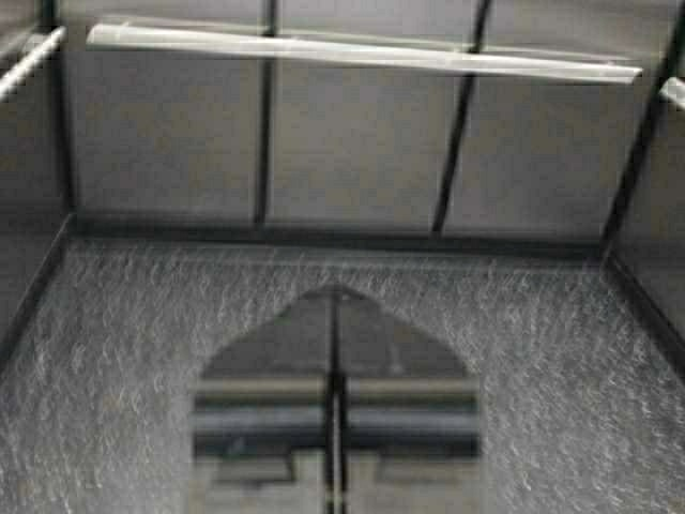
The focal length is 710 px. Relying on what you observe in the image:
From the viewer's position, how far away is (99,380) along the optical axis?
151.8 centimetres

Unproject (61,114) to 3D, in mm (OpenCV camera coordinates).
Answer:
(-705, -407, 1774)

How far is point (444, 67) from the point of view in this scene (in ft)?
5.574

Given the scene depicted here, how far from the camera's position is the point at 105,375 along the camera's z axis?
1532mm

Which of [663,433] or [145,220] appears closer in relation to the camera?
[663,433]

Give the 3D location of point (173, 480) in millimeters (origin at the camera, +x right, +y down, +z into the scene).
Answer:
(-315, 377, 1315)

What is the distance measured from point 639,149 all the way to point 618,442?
2.710ft

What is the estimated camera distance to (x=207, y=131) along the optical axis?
1.816 m

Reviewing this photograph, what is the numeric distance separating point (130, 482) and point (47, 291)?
26.01 inches

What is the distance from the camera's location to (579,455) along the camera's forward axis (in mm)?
1459

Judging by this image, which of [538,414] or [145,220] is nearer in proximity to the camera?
[538,414]

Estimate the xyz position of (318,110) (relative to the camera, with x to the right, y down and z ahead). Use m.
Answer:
(-0.065, -0.420, 1.799)

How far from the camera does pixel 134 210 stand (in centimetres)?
192.7

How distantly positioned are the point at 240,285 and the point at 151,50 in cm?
61.6

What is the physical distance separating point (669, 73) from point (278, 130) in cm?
99.5

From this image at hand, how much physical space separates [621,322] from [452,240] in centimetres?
50.5

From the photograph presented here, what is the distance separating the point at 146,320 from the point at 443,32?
99.5 cm

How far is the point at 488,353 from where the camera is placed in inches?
67.39

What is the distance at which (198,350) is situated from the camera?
162.9 cm

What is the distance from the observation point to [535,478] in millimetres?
1397
